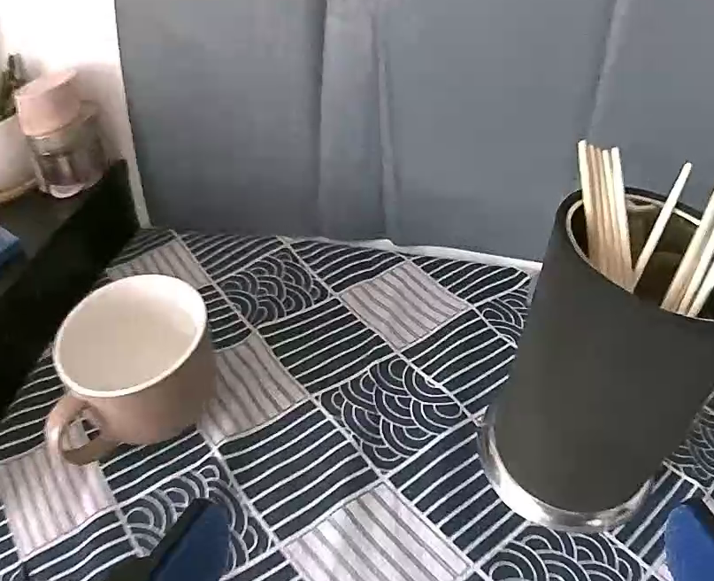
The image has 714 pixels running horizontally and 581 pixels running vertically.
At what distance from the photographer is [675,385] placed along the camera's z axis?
200mm

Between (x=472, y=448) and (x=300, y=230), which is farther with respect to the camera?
(x=300, y=230)

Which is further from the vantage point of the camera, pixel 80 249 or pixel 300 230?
pixel 300 230

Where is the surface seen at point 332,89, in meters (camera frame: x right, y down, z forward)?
(-0.023, -0.154, 0.397)

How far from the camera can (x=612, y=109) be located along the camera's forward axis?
35.5 cm

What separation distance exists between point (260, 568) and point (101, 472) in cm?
12.3

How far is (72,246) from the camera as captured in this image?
0.41 meters

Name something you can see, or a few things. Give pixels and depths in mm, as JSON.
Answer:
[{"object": "dark cylindrical holder", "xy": [610, 377], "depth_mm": 211}, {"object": "beige mug", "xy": [137, 355], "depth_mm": 328}, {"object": "patterned tablecloth", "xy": [376, 572], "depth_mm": 260}]

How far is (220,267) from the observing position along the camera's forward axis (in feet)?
1.51

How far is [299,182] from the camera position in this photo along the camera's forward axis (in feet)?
1.49

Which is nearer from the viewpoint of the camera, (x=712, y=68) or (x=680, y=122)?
(x=712, y=68)

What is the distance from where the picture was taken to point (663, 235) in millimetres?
256

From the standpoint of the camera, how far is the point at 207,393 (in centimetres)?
33.1

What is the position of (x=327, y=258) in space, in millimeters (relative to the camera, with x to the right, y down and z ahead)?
(-25, -28, 464)

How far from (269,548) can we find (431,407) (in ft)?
0.46

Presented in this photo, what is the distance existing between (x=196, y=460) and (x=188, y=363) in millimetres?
67

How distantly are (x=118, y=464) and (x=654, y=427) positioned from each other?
308 millimetres

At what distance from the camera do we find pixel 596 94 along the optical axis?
1.155ft
